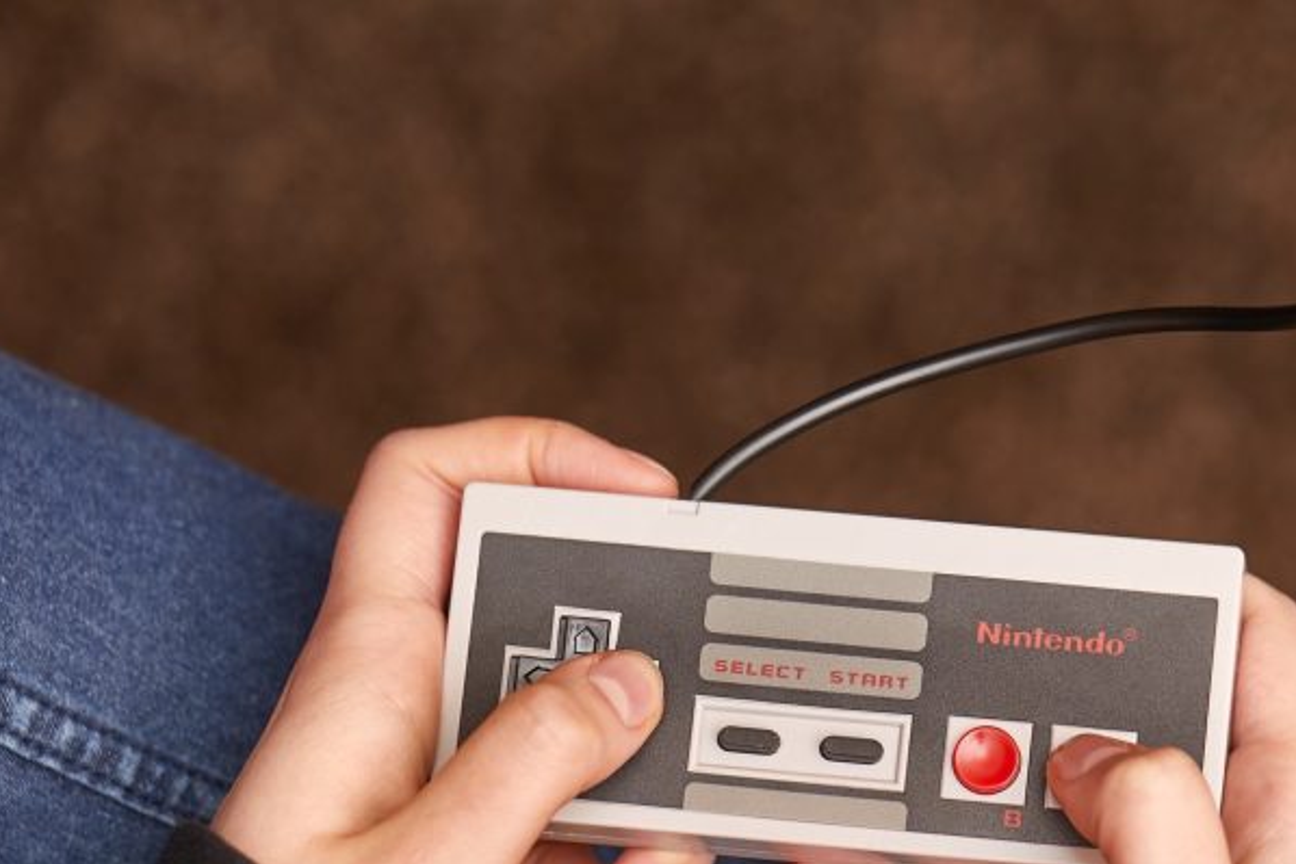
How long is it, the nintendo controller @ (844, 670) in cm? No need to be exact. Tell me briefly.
About 12 cm.
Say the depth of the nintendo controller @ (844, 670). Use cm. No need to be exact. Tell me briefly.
47 cm.
